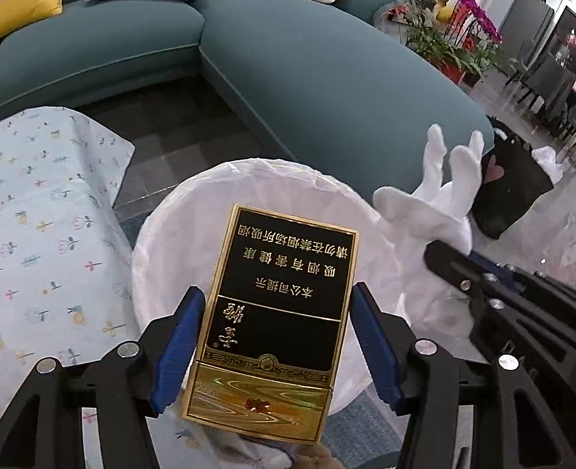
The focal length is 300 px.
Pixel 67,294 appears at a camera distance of 8.2 inches.
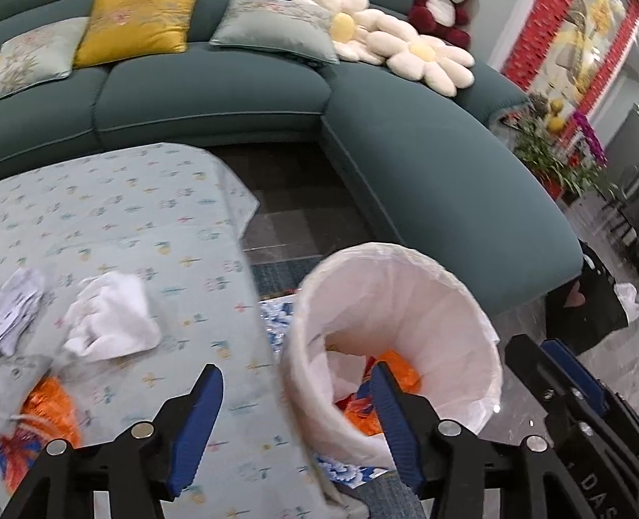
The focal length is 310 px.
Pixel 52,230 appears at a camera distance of 11.3 inches.
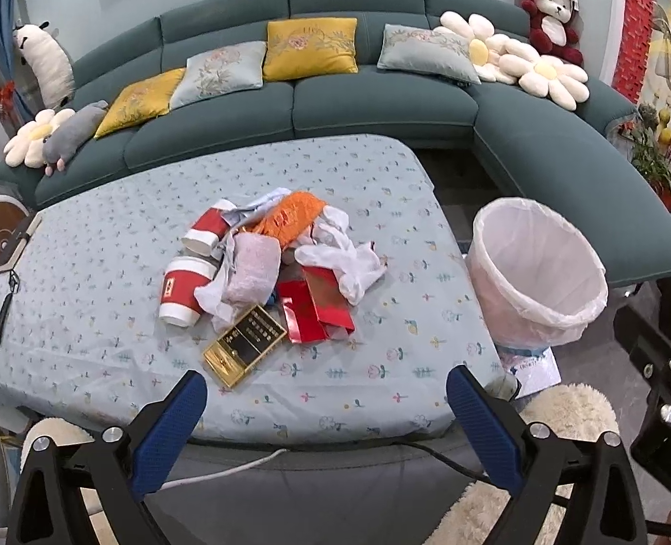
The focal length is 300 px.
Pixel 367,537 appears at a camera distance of 7.8 inches.
